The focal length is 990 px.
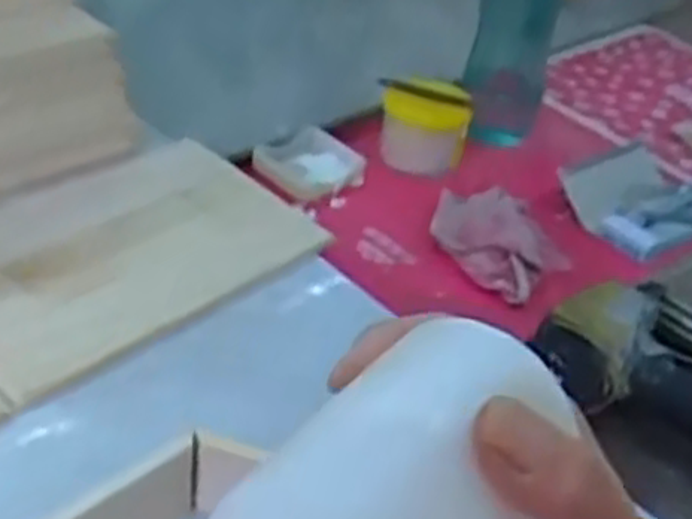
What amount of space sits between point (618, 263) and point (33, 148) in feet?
1.58

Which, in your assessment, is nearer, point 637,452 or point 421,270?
point 637,452

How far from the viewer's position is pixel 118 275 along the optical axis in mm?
685

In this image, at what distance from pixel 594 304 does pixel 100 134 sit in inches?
15.55

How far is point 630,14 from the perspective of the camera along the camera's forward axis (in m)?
1.23

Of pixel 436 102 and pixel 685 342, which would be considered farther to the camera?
pixel 436 102

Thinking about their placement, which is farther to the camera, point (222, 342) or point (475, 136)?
point (475, 136)

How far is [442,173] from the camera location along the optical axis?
91.4 cm

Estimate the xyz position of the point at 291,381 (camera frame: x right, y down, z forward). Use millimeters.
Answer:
(-34, 76, 618)

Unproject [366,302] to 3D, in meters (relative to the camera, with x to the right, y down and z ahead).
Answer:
(0.014, 0.030, 0.688)

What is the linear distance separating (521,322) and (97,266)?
12.49 inches

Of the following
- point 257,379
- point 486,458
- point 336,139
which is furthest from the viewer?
point 336,139

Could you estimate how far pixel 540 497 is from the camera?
0.779 ft

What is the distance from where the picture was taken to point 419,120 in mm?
870

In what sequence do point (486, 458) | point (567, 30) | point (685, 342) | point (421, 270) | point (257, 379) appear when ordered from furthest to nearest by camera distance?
point (567, 30) > point (421, 270) > point (685, 342) > point (257, 379) > point (486, 458)

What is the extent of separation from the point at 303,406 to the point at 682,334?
281mm

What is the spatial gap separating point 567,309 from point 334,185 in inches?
11.45

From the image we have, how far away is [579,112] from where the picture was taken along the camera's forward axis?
1.02 metres

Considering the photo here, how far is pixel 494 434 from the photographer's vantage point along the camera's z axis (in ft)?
0.77

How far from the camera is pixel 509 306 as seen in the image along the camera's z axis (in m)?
0.75

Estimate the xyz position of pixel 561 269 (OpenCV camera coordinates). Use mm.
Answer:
(175, 8, 797)

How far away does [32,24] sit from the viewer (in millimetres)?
719

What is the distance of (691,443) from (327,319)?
249 millimetres
